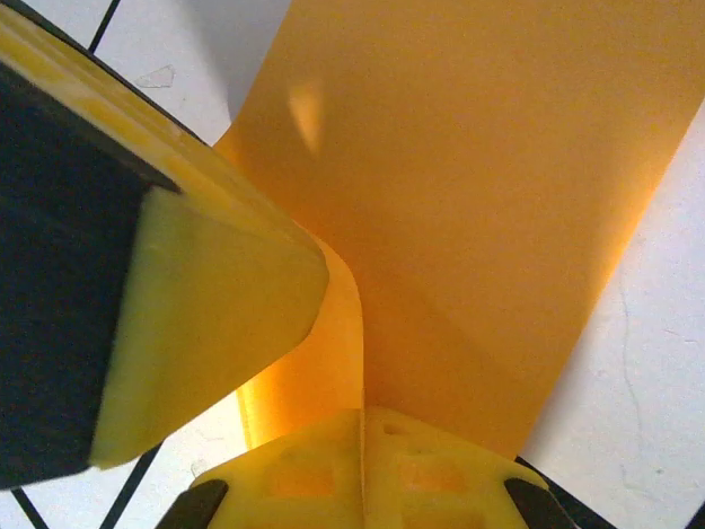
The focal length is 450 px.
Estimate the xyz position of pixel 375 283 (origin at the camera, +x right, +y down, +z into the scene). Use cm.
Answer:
(0.5, 0.4, 9.9)

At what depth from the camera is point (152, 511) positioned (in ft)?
0.38

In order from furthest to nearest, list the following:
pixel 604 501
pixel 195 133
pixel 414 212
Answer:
pixel 195 133, pixel 414 212, pixel 604 501

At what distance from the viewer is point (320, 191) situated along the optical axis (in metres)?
0.11

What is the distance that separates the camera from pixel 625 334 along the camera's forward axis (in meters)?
0.08

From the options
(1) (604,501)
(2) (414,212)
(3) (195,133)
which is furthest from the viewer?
(3) (195,133)

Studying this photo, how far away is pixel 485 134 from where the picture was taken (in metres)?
0.09

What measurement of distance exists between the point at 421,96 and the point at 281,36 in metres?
0.04

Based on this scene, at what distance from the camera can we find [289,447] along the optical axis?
0.07 meters

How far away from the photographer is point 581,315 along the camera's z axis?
0.271 ft

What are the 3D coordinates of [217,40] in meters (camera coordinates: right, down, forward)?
(-0.039, -0.064, 0.127)

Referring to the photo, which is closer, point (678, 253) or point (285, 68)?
point (678, 253)

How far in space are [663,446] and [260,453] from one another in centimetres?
6.8

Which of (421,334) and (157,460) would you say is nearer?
(421,334)

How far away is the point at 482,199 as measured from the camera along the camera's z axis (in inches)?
3.64

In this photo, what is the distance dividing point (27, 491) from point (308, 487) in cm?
11.4

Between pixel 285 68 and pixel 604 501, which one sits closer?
pixel 604 501

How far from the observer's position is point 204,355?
5.5 centimetres

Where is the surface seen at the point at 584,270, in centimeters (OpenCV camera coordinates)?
(4.4, 0.1, 8.3)

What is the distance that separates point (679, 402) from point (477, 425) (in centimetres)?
3.4

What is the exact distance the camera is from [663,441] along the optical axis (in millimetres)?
75

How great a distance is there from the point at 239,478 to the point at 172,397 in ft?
0.06

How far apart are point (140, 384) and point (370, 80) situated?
3.35 inches
